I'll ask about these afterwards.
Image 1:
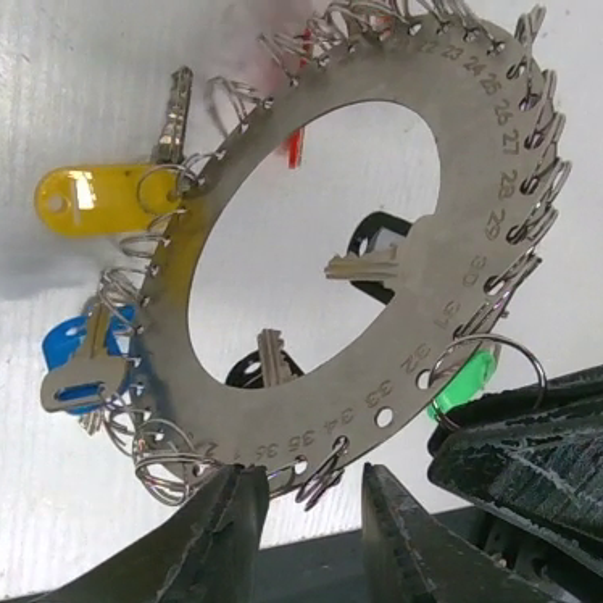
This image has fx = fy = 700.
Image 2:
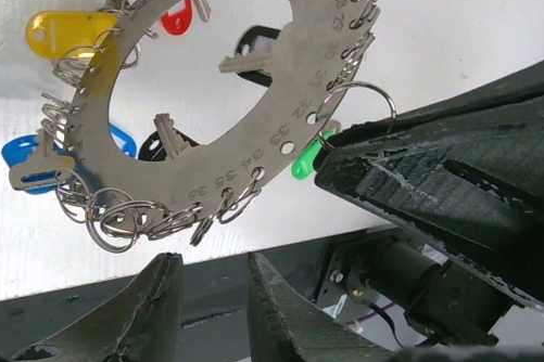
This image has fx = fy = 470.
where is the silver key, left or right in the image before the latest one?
left

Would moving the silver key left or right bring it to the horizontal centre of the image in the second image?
right

